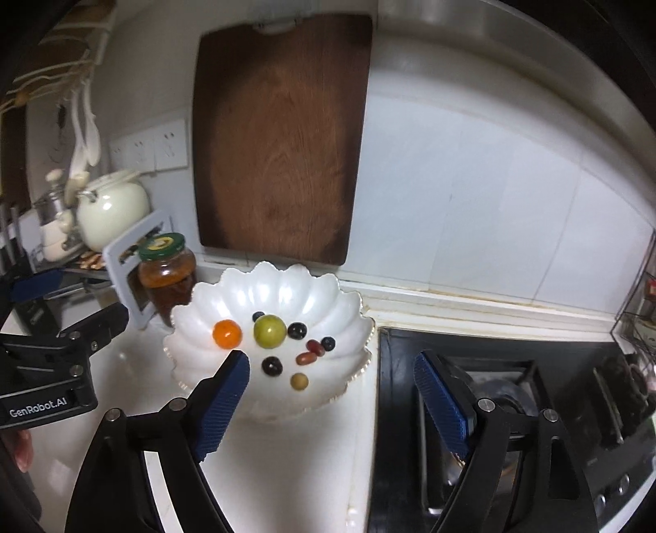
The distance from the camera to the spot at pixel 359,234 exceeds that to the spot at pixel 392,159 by 7.5 centimeters.
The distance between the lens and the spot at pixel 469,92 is 24.4 centimeters.
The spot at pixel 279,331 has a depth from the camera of 34.2 centimeters.
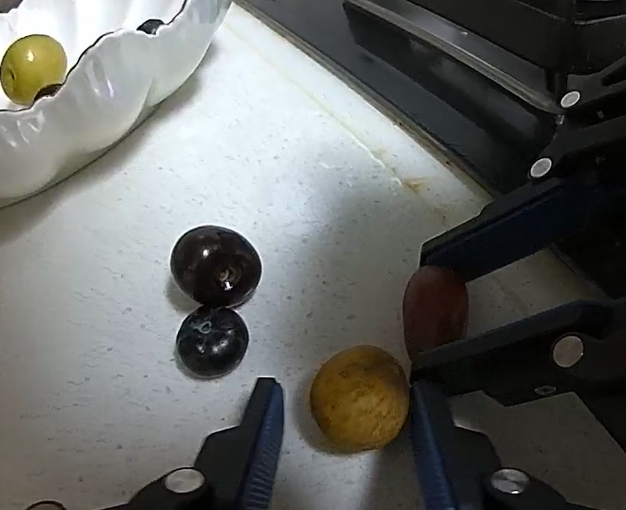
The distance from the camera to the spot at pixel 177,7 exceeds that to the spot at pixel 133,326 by 14.4 centimeters.
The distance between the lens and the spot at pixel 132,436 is 13.2 centimeters.
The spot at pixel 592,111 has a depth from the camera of 11.9 centimeters.
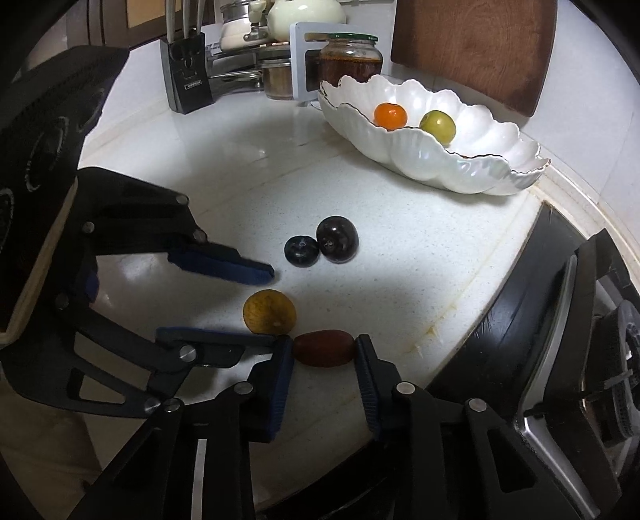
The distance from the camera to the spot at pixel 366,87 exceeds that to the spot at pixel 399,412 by 21.3 centimeters.
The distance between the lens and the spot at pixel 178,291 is 14.8 centimeters.
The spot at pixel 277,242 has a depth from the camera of 17.3 centimeters.
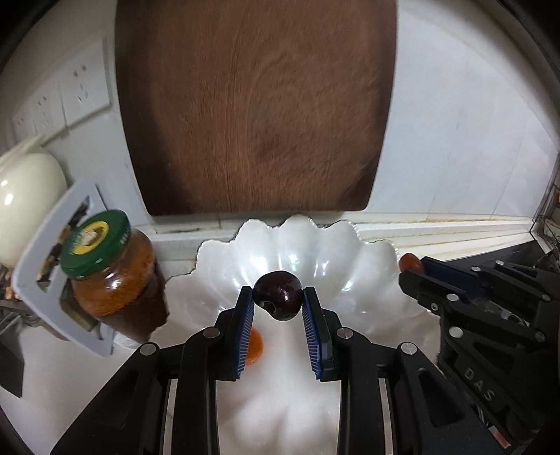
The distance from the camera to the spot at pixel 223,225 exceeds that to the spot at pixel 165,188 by 8.4 centimeters.
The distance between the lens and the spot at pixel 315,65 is 13.9 centimeters.
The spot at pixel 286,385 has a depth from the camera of 17.9 centimeters.
